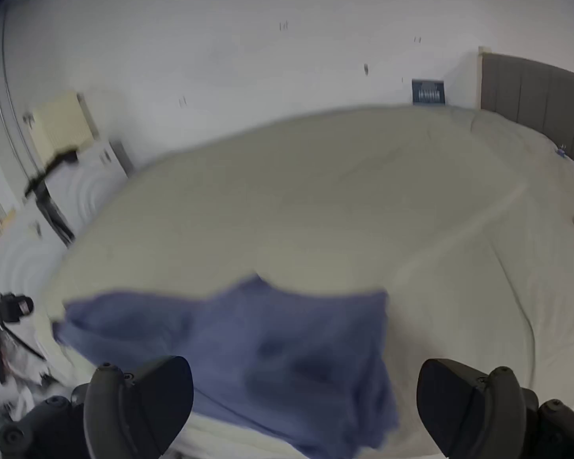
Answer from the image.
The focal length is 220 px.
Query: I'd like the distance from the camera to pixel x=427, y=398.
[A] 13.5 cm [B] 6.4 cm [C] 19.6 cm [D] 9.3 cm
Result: B
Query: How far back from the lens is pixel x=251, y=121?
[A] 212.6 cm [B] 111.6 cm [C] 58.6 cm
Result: B
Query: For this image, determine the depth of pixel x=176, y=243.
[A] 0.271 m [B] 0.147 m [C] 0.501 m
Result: C
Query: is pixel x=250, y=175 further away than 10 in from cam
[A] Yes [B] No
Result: A
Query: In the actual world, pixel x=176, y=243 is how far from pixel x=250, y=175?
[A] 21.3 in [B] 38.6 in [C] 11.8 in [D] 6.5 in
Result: C
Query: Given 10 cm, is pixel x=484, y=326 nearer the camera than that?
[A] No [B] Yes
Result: A
